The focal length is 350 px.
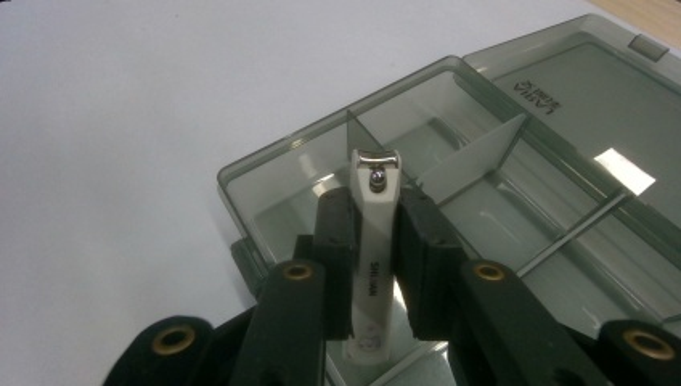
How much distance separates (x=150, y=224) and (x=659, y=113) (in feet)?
0.95

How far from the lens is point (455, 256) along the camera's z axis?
2.75 inches

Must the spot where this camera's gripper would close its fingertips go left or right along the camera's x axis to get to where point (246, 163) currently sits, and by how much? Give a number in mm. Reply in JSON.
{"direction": "left", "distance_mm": 47}

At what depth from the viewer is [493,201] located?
0.17 m

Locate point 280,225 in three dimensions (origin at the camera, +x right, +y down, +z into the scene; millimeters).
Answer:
(-29, 16, 172)

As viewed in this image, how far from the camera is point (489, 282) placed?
2.50 inches

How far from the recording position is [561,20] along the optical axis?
0.823 feet

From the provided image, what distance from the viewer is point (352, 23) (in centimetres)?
25.6

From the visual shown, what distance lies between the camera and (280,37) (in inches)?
9.84

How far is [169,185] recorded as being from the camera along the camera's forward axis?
188 millimetres

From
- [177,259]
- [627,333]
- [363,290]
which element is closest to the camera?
[627,333]

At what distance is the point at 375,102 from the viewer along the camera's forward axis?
0.16 metres

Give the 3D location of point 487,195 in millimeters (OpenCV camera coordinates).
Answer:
(75, 1, 177)

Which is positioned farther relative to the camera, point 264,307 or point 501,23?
point 501,23

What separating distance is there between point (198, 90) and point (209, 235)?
4.14 inches

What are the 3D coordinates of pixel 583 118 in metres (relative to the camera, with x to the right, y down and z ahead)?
(0.141, -0.043, 0.200)

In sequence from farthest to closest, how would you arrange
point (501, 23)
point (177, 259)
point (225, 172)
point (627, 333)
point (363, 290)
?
1. point (501, 23)
2. point (177, 259)
3. point (225, 172)
4. point (363, 290)
5. point (627, 333)

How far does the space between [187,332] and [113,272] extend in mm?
134

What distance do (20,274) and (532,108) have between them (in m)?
0.28

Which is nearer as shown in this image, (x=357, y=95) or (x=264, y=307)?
(x=264, y=307)

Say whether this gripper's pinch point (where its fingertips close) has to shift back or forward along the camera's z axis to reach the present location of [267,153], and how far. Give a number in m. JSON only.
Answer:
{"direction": "forward", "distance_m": 0.035}

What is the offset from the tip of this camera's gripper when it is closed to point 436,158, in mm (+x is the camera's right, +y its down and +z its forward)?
(43, -25, 78)

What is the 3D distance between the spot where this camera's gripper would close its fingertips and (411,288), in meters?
0.04

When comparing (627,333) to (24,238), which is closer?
(627,333)

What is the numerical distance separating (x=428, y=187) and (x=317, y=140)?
5.3 cm

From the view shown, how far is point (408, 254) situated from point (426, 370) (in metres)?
0.08

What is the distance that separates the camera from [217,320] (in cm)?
15.0
